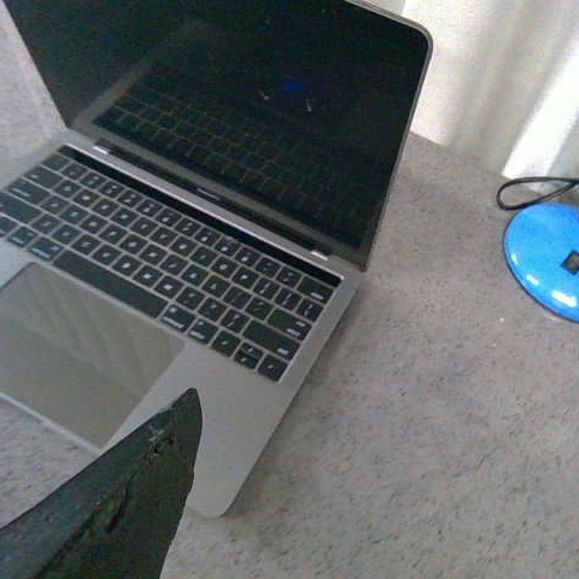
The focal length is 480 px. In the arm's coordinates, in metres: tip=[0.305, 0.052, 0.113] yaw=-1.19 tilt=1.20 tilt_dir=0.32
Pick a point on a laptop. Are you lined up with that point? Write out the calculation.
Laptop: pixel (180, 244)
Where the gripper would land if lowered straight down: (295, 573)
Error right in the image ≈ -0.111 m
Error up in the image ≈ 0.220 m
Image right, in the arm's axes = (cos(yaw), sin(yaw)) = (cos(-1.19), sin(-1.19)) = (0.372, -0.928)
Image up, in the arm's axes = (-sin(yaw), cos(yaw)) = (0.928, 0.372)
Move = error right × image right + error up × image up = -0.111 × (0.372, -0.928) + 0.220 × (0.928, 0.372) = (0.163, 0.185) m
New position = tip + move = (0.305, 0.052) + (0.163, 0.185) = (0.468, 0.237) m
Length of the move = √(0.163² + 0.185²) = 0.247 m
Lined up (within 0.02 m)? 0.247 ≥ 0.02, so no
